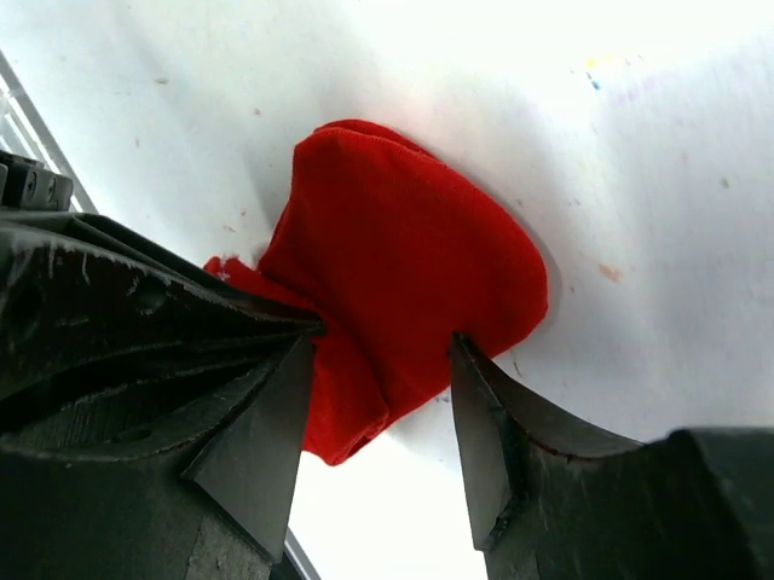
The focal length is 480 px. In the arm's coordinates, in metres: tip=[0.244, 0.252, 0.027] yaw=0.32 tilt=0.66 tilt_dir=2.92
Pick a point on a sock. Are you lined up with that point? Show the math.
Sock: at (391, 247)
Spot straight below the gripper: (383, 343)
Offset right in the image ≈ 0.003 m
Offset up in the image ≈ 0.035 m
Image right, in the arm's axes = (cos(yaw), sin(yaw)) = (cos(0.32), sin(0.32)) = (0.949, 0.315)
Image up, in the arm's axes = (-sin(yaw), cos(yaw)) = (-0.315, 0.949)
Move = offset right × image right + offset up × image up = 0.003 × (0.949, 0.315) + 0.035 × (-0.315, 0.949) = (-0.008, 0.034) m
Goal = tip + move = (0.244, 0.252) + (-0.008, 0.034) = (0.236, 0.286) m
Length of the move = √((-0.008)² + 0.034²) = 0.035 m
Lined up (within 0.02 m)? 0.035 ≥ 0.02, so no
